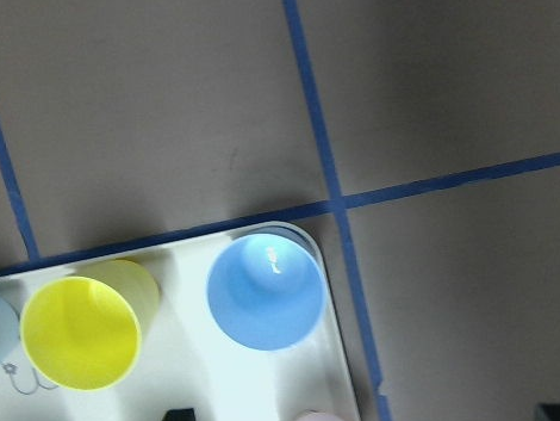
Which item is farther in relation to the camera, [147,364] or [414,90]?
[147,364]

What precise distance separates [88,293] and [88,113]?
0.125m

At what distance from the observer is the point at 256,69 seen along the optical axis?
37.4cm

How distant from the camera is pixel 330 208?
382 millimetres

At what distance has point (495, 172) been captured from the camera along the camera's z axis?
37.1 cm

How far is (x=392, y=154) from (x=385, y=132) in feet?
0.051

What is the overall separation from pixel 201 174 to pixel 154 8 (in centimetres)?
11.3

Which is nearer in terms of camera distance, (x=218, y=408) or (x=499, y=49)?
(x=499, y=49)

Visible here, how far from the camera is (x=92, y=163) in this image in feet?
1.284

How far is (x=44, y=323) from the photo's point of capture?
0.374 m

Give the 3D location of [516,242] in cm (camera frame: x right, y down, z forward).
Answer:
(16.6, 2.3, 37.7)

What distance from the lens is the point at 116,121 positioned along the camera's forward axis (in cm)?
38.6

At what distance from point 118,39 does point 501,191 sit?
279 mm

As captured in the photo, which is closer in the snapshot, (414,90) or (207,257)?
(414,90)

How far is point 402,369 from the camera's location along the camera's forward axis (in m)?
0.392

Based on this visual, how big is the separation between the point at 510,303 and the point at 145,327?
0.833 feet

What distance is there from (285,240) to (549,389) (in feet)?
0.735

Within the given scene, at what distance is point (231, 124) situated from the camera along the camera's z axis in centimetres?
38.0

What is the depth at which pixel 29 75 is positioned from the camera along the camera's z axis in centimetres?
38.5

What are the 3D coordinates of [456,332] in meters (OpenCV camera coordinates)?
(0.127, 0.087, 0.387)

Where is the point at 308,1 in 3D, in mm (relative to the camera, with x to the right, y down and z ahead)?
(19, -138, 365)
